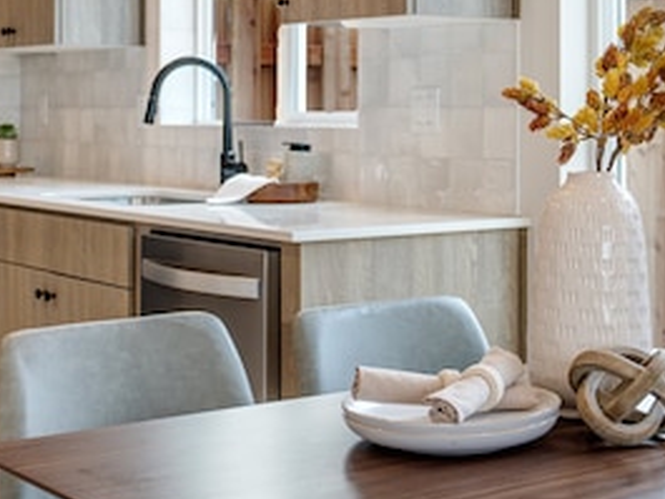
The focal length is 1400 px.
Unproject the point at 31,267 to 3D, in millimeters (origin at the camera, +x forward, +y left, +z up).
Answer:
(4214, 869, -46)

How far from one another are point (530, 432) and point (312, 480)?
0.27m

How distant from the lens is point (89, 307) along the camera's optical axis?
12.8ft

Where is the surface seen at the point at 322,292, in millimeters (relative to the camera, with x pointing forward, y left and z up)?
(3088, 20, -91)

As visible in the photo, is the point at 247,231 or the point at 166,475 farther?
the point at 247,231

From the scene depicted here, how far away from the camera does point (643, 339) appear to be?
176cm

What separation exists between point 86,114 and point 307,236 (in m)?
2.51

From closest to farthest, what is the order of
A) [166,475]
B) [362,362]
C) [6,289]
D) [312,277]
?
1. [166,475]
2. [362,362]
3. [312,277]
4. [6,289]

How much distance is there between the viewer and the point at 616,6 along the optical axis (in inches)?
131

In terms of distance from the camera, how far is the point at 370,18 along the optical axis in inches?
132

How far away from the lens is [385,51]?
152 inches

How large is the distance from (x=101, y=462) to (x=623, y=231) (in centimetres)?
68

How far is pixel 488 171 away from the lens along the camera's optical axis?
3.53 metres

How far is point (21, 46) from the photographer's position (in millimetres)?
5054

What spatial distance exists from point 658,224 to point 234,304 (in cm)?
101

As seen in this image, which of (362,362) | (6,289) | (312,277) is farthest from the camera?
(6,289)

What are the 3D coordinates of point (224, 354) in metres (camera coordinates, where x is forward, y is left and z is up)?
(2.23, 0.17, -0.16)

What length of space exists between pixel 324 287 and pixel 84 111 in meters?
2.52

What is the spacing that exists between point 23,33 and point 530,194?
7.62 feet

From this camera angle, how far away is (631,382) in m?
1.63

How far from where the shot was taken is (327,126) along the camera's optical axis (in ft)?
13.6

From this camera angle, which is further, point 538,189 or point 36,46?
point 36,46

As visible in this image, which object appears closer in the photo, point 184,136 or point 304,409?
point 304,409
